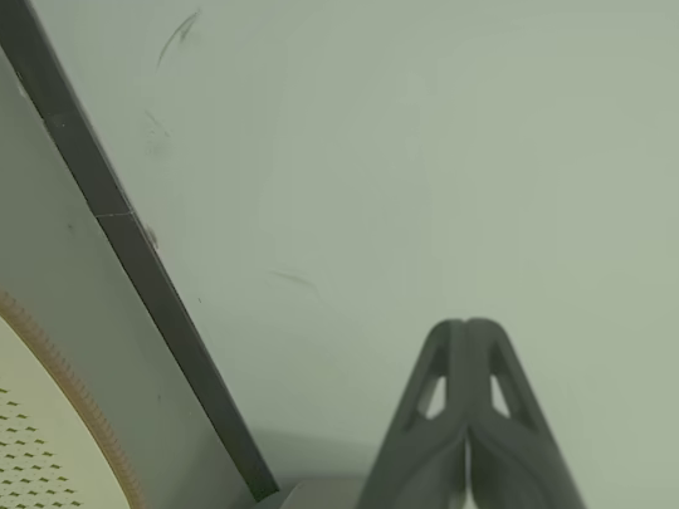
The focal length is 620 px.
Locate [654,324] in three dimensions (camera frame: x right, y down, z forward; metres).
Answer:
(0.292, 0.068, 0.536)

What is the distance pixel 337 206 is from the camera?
1.976ft

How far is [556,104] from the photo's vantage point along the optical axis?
1.552 ft

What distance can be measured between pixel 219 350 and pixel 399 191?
0.329m

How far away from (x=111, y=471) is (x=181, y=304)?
0.903 feet

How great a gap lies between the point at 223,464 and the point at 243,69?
532 mm

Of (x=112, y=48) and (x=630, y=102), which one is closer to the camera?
(x=630, y=102)

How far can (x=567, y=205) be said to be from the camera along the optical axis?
51.9cm

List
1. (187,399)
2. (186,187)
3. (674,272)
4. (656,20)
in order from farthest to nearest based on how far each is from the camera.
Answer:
(187,399), (186,187), (674,272), (656,20)

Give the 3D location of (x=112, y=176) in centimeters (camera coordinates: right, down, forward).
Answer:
(-21.6, -7.5, 65.2)

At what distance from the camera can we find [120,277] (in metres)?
0.709

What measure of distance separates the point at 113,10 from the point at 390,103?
236mm

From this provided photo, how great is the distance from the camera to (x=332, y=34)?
1.640 feet

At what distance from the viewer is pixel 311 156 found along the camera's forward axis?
0.577 meters

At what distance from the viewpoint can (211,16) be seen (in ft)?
1.715

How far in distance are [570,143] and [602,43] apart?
87mm

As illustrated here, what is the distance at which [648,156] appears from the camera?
0.457 metres

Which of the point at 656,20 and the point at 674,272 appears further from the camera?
the point at 674,272

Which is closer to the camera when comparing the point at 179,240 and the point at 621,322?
the point at 621,322

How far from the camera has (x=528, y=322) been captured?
582 millimetres

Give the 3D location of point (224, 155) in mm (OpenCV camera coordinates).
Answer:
(-103, -91, 602)

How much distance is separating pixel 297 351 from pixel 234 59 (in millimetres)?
343

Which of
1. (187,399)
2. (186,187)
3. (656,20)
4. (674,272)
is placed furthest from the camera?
(187,399)
